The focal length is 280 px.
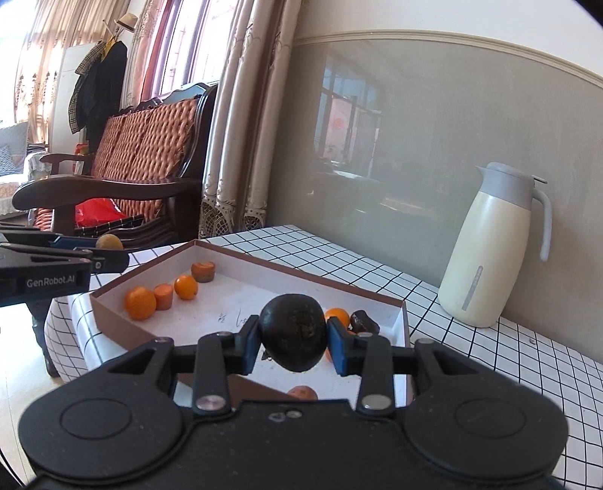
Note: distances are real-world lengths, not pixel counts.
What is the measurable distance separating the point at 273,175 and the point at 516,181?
25.77 inches

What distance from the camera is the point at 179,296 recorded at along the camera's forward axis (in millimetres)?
347

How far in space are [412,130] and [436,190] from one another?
0.477 ft

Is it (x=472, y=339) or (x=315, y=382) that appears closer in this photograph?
(x=315, y=382)

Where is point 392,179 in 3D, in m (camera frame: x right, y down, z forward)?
(0.220, -0.175, 0.598)

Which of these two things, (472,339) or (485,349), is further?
(472,339)

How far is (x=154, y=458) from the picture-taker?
0.04 metres

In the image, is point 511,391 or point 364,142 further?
point 364,142

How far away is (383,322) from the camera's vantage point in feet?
1.22

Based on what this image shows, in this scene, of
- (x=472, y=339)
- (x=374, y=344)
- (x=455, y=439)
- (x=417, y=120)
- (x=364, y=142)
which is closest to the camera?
(x=455, y=439)

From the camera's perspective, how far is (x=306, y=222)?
77.3 cm

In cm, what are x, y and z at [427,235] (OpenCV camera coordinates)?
(28.7, -4.6, 56.6)

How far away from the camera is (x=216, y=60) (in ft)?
3.75

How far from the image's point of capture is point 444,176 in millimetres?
519

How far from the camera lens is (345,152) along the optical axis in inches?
26.03

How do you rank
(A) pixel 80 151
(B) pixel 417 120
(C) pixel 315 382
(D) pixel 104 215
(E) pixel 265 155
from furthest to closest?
(A) pixel 80 151 > (D) pixel 104 215 > (E) pixel 265 155 > (B) pixel 417 120 > (C) pixel 315 382

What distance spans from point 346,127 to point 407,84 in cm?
19.4

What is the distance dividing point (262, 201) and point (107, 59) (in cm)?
216.3

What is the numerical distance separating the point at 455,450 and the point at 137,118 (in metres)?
1.65

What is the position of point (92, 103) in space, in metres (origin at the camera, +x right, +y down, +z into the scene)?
(-1.631, -1.221, 1.546)

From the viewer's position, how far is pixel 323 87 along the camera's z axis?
0.66 meters

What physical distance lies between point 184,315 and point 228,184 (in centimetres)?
49.6

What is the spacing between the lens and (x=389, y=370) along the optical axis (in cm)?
7.1
